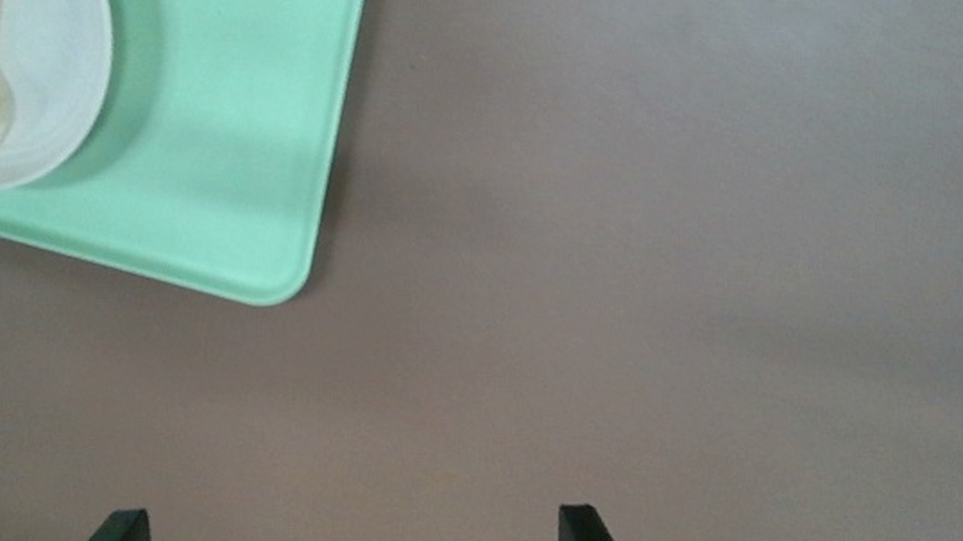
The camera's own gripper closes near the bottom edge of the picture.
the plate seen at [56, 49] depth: 385 millimetres
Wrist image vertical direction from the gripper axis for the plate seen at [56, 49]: up
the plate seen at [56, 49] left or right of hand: left
